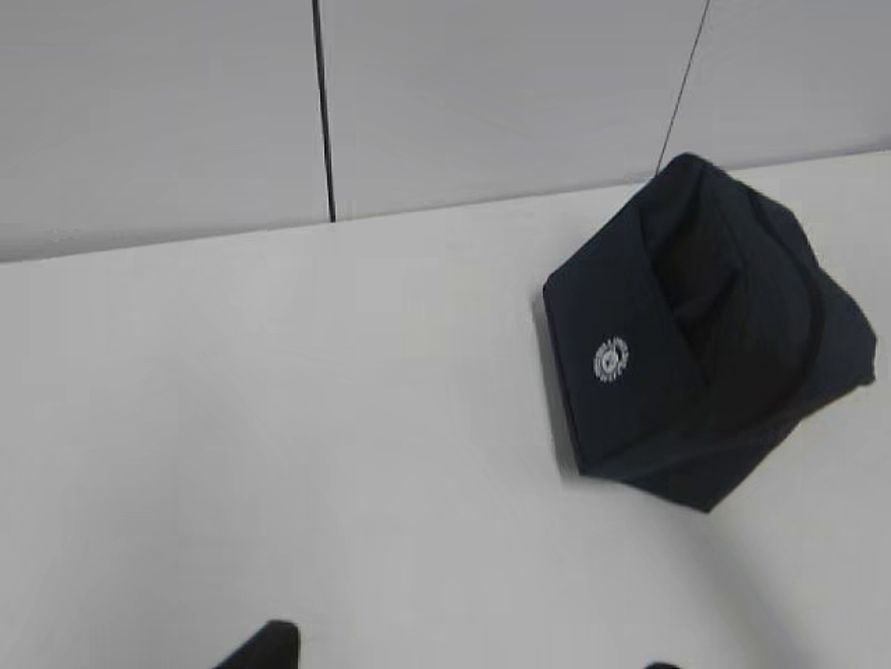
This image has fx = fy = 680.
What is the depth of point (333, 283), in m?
0.710
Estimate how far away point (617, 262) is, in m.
0.564
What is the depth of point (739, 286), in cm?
45.2
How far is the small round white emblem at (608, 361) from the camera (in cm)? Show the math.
Physical span ≈ 3.6 cm
Edge pixels: (597, 377), (624, 341)
Apparent span = √((624 − 597)² + (377 − 341)²) = 45 px
Depth = focal length × physical span / apparent span = 680 × 3.6 / 45 = 54.4 cm
